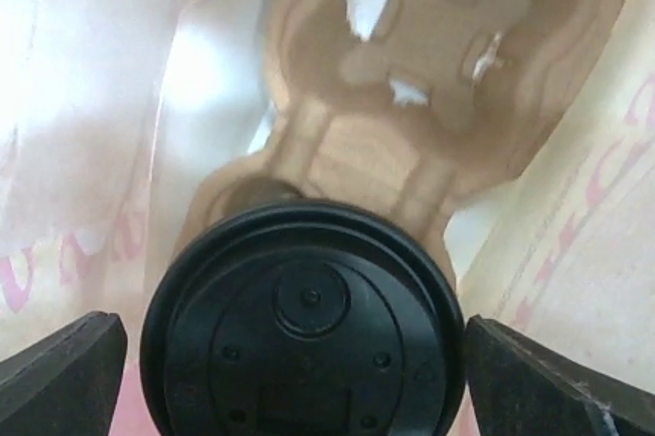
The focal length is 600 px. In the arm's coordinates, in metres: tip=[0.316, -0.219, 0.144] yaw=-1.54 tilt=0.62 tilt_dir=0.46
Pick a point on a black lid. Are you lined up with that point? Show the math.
Black lid: at (303, 374)
Where the gripper would land if it went straight down: (305, 311)
Gap right in the image ≈ 0.000 m
Gap up in the image ≈ -0.017 m
Image right, in the arm's axes = (cos(yaw), sin(yaw)) = (cos(-1.54), sin(-1.54)) = (0.031, -1.000)
Image up, in the arm's axes = (-sin(yaw), cos(yaw)) = (1.000, 0.031)
Move = gap right · image right + gap up · image up = 0.000 · (0.031, -1.000) + (-0.017) · (1.000, 0.031) = (-0.017, -0.001) m
Target = tip + move = (0.316, -0.219) + (-0.017, -0.001) = (0.299, -0.220) m
Distance to move = √((-0.017)² + (-0.001)²) = 0.017 m
Lined up (within 0.02 m)? 0.017 < 0.02, so yes
